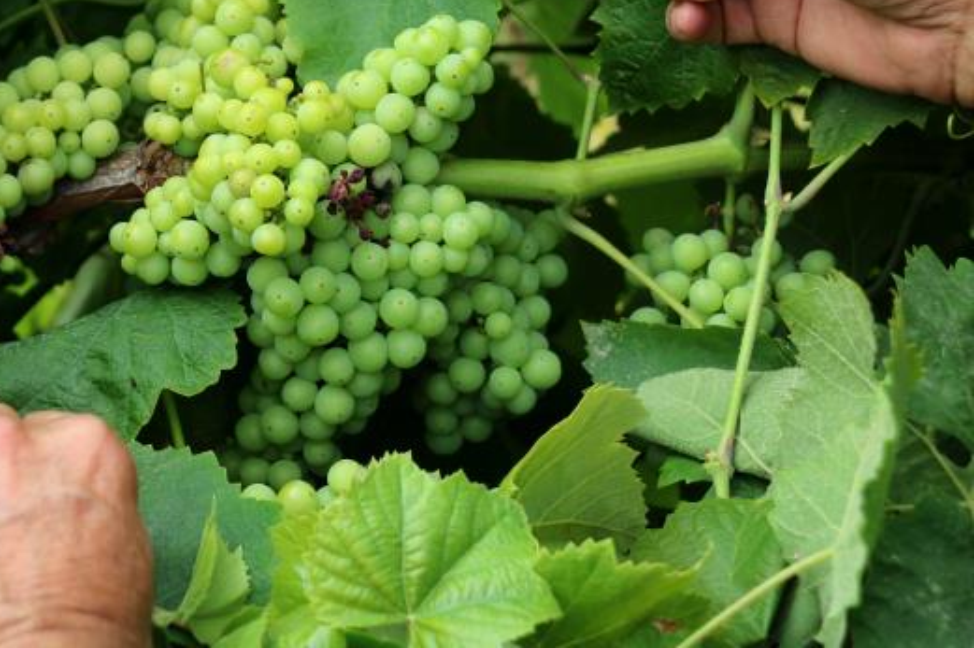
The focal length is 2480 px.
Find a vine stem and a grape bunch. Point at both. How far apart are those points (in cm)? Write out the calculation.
Vine stem: pixel (752, 320), depth ≈ 89.4 cm
Grape bunch: pixel (718, 277), depth ≈ 92.7 cm
Difference across the image ≈ 1.6 cm
Depth difference = 92.7 - 89.4 = 3.3 cm
Straight-line distance = sqrt(difference across the image^2 + depth difference^2) = sqrt(1.6^2 + 3.3^2) = 3.7 cm
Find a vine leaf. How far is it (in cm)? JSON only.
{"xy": [113, 357], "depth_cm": 89.5}
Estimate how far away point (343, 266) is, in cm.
89.7
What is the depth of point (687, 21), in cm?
94.9
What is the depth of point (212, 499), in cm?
84.3
